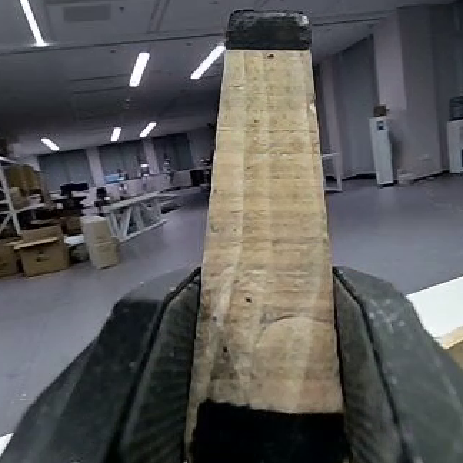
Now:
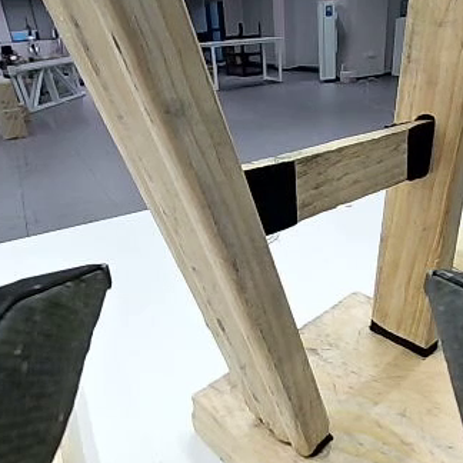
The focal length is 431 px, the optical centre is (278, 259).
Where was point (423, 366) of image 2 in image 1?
out of view
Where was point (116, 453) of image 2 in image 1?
out of view
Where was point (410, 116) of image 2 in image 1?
out of view
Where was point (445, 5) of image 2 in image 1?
out of view
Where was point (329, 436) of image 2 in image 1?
out of view
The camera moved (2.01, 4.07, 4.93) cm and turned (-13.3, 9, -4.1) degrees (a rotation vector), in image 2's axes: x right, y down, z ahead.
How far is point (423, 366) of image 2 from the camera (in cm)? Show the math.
In image 1: out of view, so can't triangulate
Estimated depth ≈ 22.6 cm
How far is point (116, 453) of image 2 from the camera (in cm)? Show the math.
In image 1: out of view, so can't triangulate
Estimated depth ≈ 21.6 cm
